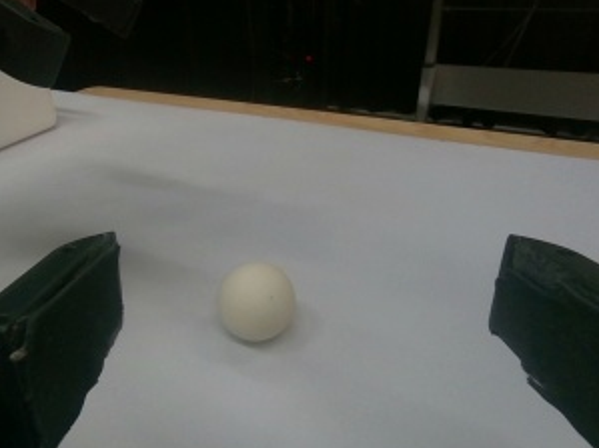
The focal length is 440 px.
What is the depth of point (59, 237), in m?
0.319
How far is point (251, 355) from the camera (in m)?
0.218
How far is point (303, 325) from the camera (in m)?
0.233
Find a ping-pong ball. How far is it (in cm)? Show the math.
Position in the image: (257, 291)
Opposite edges: (257, 263), (257, 341)
Apparent size = 341 - 263 = 78 px
True size ~ 3.8 cm
Depth = focal length * true size / apparent size = 440 * 3.8 / 78 = 21.4 cm
